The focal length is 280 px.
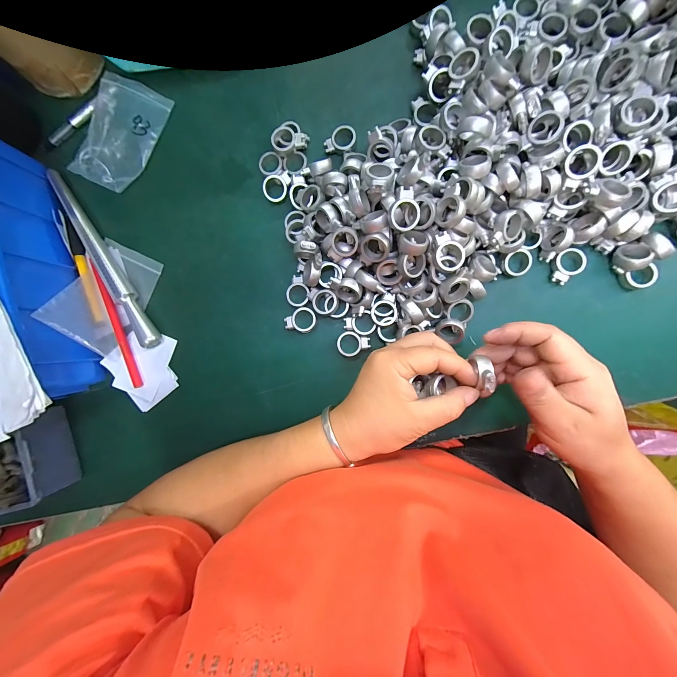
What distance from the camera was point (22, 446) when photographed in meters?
0.287

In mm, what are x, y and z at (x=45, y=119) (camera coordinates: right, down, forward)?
(-350, -262, 341)

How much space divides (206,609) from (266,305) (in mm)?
244

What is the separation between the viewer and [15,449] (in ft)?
0.930

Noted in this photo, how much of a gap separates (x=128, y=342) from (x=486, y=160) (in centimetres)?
40.4

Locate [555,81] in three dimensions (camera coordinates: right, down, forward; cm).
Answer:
(20.4, -24.1, 26.7)

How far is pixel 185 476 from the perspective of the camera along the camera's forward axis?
234 mm

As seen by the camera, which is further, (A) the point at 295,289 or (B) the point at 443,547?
(A) the point at 295,289

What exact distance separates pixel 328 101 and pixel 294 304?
0.736 feet

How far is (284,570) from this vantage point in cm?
14.0

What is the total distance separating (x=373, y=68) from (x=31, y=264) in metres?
0.403

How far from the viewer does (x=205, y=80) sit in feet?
1.055

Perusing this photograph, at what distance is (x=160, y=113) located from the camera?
32.0 cm

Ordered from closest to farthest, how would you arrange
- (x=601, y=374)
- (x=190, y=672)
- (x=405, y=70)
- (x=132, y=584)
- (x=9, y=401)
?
1. (x=190, y=672)
2. (x=132, y=584)
3. (x=601, y=374)
4. (x=9, y=401)
5. (x=405, y=70)

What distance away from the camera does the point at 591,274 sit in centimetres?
27.3

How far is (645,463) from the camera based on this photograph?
0.197 meters

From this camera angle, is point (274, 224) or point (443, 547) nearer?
point (443, 547)

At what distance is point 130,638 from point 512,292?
0.357 meters

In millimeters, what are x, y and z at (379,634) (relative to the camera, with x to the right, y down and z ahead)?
(18, 130, 125)

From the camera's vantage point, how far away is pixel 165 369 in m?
0.322

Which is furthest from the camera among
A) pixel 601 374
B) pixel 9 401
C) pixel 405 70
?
pixel 405 70

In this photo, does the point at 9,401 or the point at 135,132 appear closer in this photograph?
the point at 9,401

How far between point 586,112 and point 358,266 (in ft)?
0.753
